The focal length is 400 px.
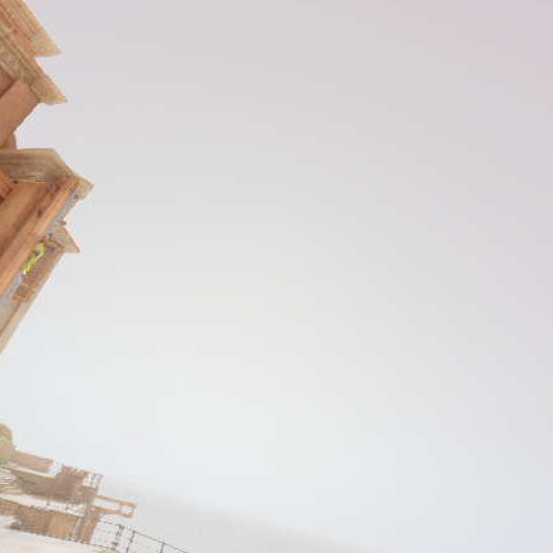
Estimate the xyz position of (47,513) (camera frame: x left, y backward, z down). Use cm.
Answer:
(1243, -2185, 1293)

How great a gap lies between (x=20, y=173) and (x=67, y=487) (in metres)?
28.9

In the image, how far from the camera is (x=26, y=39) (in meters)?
16.0

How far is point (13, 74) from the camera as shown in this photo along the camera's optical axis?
12544 millimetres

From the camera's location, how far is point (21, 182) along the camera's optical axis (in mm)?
10124

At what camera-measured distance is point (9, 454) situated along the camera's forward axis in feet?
95.4

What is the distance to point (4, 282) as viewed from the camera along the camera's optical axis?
8354 mm

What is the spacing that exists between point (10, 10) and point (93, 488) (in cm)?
3172

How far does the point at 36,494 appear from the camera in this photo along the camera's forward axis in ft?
94.1

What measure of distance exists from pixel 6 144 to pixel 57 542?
637 inches

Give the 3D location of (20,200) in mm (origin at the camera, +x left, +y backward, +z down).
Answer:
(6078, -9772, -1800)

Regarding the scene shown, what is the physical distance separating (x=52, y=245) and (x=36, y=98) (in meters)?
8.65

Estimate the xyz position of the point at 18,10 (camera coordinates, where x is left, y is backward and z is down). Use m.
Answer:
(9.66, -15.54, -9.94)

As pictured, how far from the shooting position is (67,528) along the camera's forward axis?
2146 cm

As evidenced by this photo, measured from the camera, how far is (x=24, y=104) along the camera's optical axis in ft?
41.7

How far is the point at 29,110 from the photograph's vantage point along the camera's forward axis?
42.2ft
